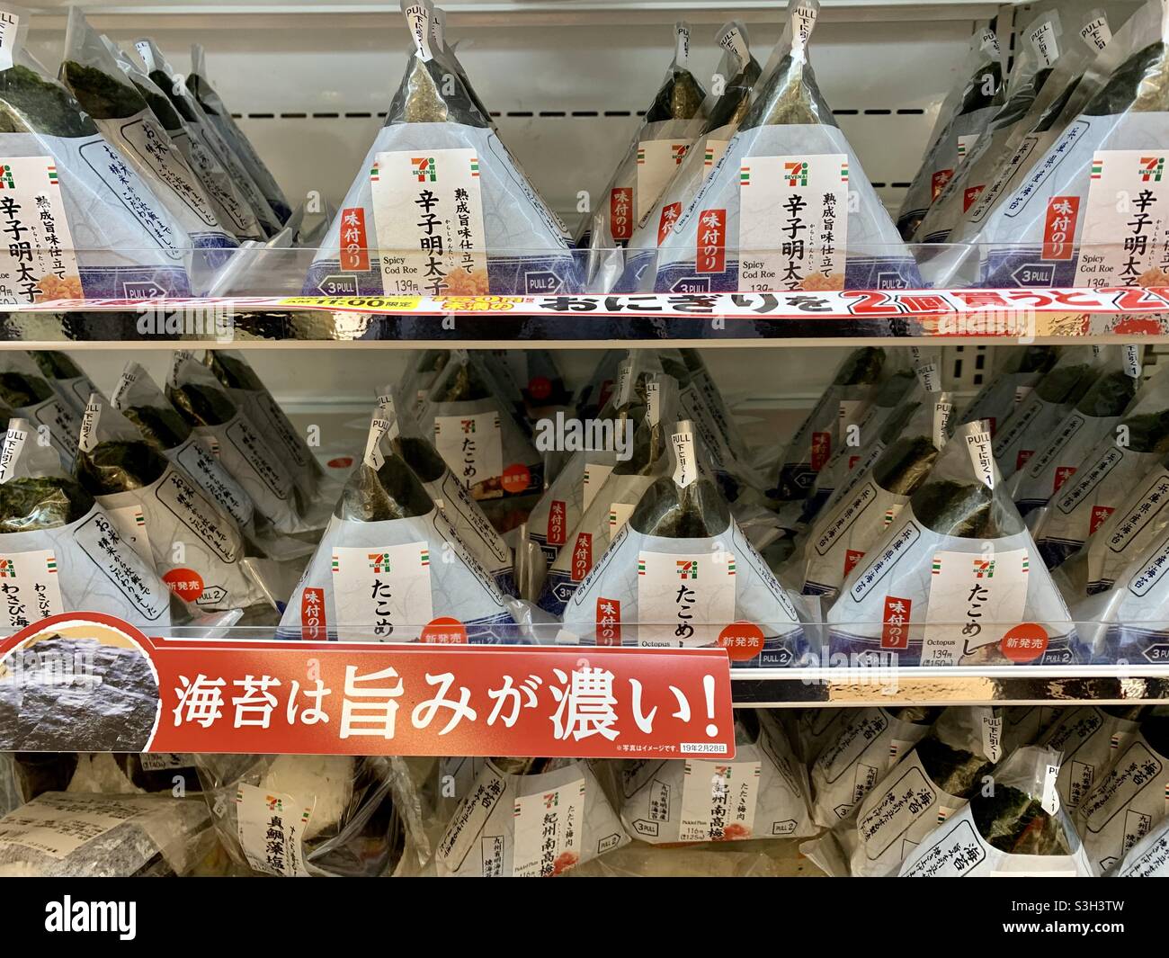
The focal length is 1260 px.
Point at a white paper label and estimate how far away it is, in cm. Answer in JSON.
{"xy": [429, 221], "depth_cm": 45.4}
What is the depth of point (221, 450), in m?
0.587
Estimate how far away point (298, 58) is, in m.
0.597
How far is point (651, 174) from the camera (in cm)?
52.1
